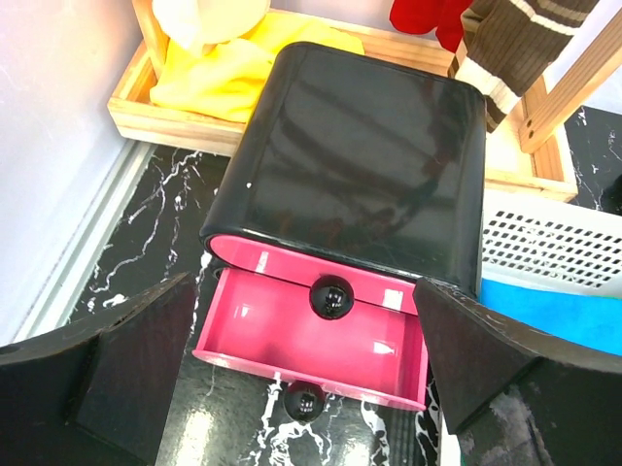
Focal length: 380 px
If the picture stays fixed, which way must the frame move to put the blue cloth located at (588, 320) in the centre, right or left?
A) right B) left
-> A
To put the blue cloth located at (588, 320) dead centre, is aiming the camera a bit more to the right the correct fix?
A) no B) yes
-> B
